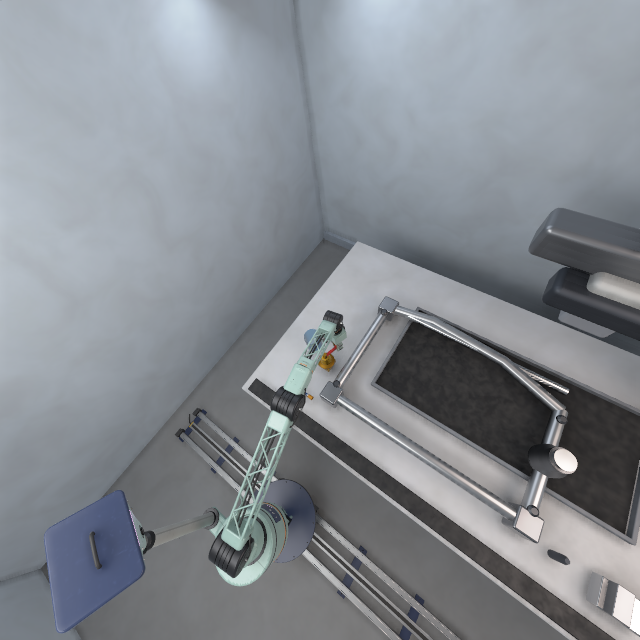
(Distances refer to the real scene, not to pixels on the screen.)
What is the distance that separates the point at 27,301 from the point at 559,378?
2.921 meters

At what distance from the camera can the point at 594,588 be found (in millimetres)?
1174

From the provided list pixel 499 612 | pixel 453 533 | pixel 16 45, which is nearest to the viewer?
pixel 16 45

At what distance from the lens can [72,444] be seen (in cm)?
194.4

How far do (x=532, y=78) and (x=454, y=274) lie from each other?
5.276 feet

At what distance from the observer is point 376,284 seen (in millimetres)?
2087

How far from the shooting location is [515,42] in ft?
4.482

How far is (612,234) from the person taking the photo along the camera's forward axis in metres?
1.016

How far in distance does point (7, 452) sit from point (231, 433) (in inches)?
55.64

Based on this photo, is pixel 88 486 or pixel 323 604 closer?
pixel 323 604

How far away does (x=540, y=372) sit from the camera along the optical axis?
163.3 centimetres

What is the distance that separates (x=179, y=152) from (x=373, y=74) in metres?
1.380

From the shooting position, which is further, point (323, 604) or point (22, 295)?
point (323, 604)

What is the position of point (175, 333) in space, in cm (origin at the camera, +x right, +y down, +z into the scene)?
(-119.5, 11.2, 225.4)

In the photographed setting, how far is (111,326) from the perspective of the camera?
178.2 cm

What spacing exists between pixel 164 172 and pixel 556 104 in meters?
2.203

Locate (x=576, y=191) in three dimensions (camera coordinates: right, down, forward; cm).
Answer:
(158.7, -79.5, 168.7)

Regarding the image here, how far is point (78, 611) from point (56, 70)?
183.4 cm

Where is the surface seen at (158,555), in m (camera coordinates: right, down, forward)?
(-1.287, 1.877, 2.173)

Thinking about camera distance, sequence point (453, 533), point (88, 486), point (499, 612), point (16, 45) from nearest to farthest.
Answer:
1. point (16, 45)
2. point (453, 533)
3. point (499, 612)
4. point (88, 486)

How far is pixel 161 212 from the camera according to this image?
1709 mm

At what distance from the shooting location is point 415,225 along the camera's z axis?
2.604 m

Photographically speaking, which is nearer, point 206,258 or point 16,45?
point 16,45
